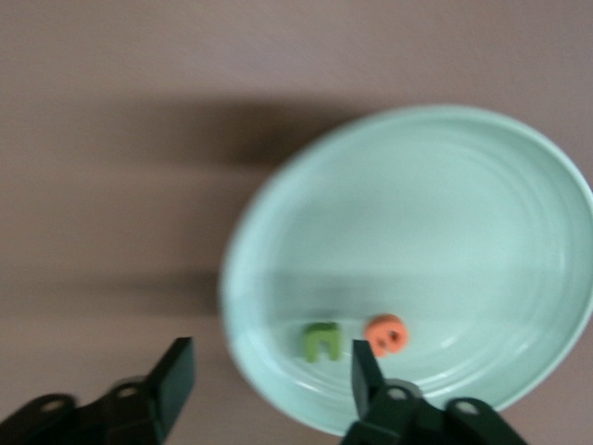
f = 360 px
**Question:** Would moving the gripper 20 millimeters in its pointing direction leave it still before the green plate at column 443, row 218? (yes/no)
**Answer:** Yes

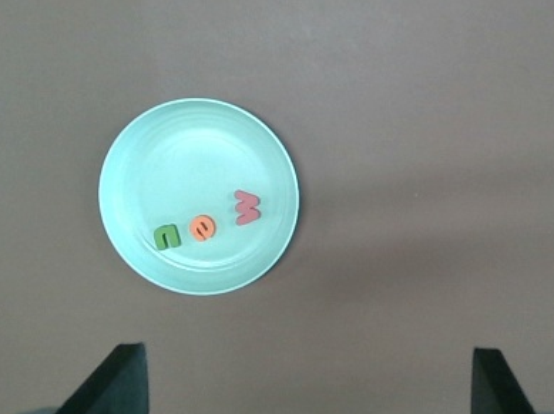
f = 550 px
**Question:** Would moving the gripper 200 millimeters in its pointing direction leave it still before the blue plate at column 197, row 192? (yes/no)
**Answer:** Yes

